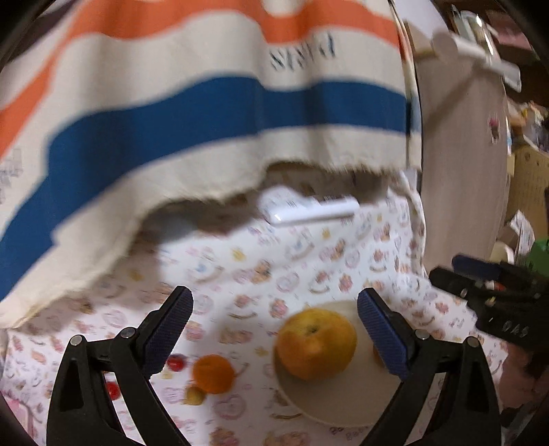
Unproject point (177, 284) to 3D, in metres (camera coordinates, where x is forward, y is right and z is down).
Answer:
(0.240, -0.120, 0.070)

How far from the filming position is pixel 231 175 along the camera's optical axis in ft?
0.578

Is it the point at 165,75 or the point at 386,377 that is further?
the point at 386,377

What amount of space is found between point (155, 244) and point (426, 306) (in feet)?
1.459

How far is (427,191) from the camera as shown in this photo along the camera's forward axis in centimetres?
35.9

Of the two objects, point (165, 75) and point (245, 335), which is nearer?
point (165, 75)

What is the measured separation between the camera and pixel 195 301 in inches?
10.20

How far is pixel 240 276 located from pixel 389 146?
26.6 centimetres

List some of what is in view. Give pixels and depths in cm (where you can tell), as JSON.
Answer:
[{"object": "plate", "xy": [342, 405]}, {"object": "apple", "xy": [316, 343], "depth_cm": 17.5}]

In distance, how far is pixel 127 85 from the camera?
4.91 inches

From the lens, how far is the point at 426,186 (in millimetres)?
359

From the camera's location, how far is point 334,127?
0.737ft

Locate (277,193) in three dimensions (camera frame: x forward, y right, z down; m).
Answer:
(0.374, 0.007, -0.064)

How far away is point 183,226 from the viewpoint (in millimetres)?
245

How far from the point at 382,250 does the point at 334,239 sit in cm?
13.5

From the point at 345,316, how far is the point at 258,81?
0.321m

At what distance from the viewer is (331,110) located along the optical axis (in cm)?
21.7

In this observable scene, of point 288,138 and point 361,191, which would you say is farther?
point 361,191
